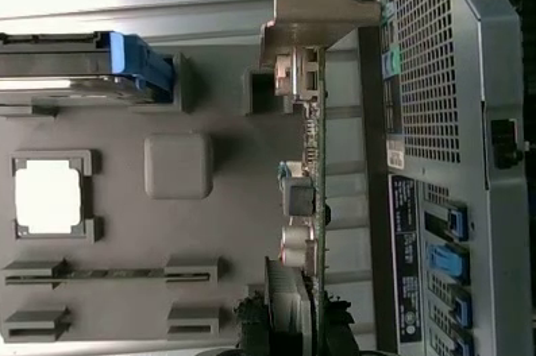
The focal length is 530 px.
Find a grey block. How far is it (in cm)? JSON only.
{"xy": [176, 157], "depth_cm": 23.2}
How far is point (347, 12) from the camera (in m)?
0.126
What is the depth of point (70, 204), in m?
0.357
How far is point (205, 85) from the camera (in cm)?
37.1
